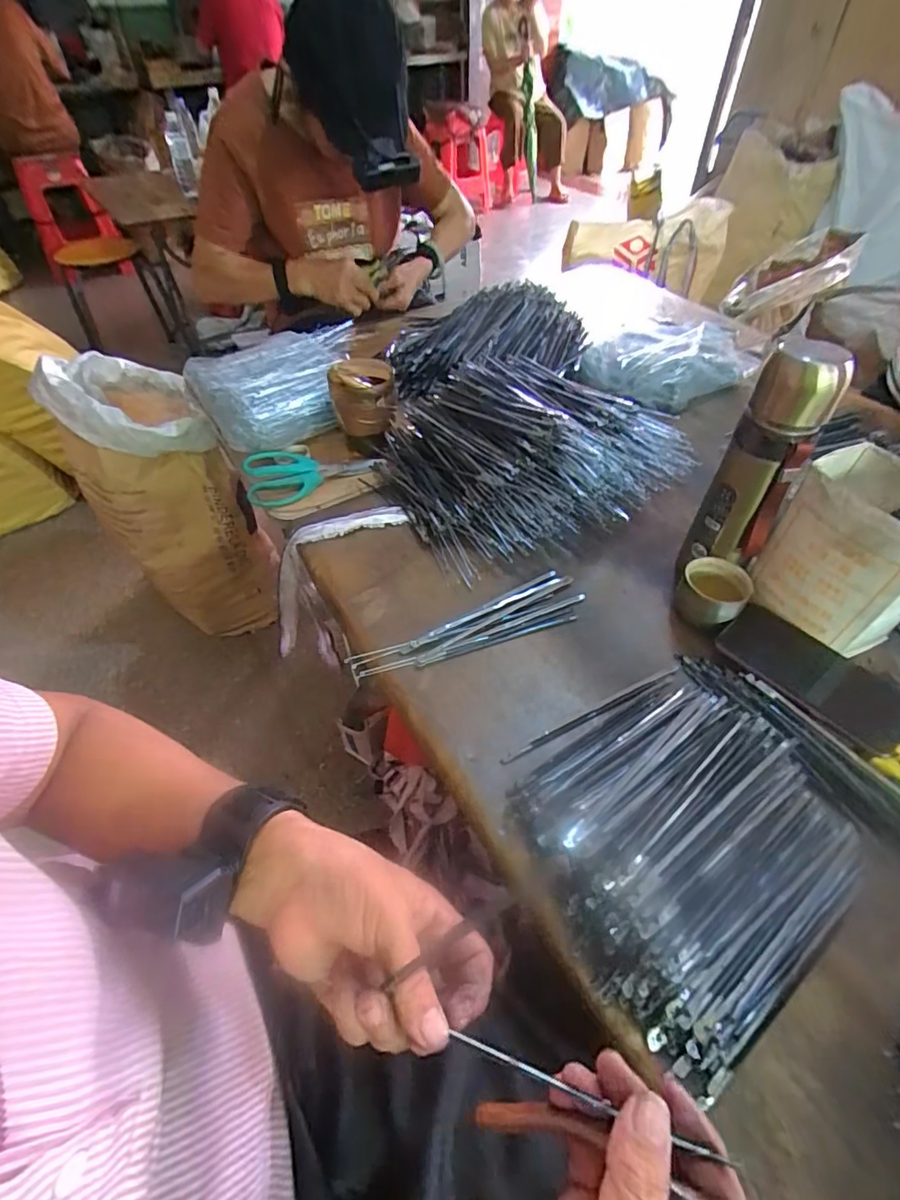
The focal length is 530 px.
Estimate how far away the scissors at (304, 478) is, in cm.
69.7
